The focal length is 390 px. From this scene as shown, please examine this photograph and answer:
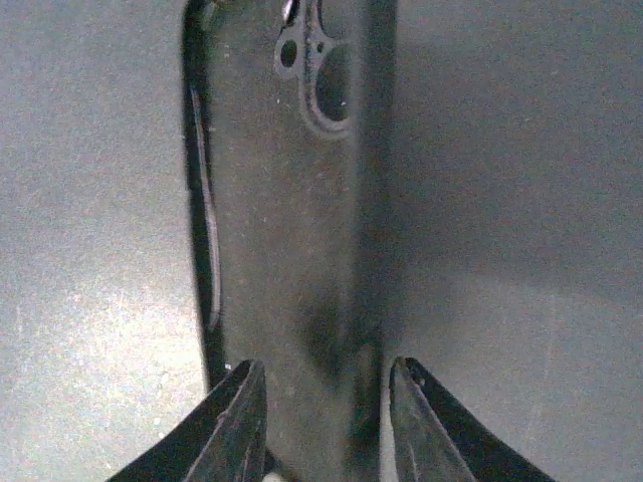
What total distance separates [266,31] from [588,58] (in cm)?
9.1

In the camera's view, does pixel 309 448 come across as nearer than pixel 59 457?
Yes

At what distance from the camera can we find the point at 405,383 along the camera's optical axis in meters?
0.084

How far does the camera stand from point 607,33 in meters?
0.103

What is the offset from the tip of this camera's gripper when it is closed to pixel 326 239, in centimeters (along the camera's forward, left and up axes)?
(3.3, 0.0, 3.4)

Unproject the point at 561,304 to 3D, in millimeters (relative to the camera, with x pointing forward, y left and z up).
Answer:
(120, -75, -19)

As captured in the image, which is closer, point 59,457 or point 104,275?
point 104,275

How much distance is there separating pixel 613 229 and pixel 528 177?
28 millimetres

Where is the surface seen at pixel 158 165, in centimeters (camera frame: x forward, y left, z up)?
(13.9, 5.7, 2.7)

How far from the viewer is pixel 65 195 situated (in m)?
0.151

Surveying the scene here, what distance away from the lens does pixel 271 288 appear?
13.9cm

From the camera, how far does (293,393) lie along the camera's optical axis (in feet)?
0.470

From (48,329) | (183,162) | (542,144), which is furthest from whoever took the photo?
(48,329)

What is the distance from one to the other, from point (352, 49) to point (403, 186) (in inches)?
1.69

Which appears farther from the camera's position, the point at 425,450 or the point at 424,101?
the point at 424,101

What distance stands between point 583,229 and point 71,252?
7.12 inches

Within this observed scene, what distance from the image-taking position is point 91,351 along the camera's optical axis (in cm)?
16.4

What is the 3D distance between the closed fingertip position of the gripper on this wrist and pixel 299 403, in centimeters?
5.5

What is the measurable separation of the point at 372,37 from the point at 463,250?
0.227ft

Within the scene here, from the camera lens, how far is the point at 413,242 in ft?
0.407

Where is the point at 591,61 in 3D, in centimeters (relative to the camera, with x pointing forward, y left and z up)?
(10.5, -7.4, 4.9)

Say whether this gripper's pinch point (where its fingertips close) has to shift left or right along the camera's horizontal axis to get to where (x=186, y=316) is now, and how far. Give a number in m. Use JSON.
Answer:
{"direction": "left", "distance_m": 0.053}

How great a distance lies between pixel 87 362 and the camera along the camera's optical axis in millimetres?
166

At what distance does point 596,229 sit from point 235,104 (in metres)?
0.117

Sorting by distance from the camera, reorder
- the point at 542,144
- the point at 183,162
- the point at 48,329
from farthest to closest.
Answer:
the point at 48,329, the point at 183,162, the point at 542,144

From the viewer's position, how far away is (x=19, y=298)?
167mm

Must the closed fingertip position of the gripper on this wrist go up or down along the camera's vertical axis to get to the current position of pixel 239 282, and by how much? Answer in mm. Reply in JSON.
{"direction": "up", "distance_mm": 19}
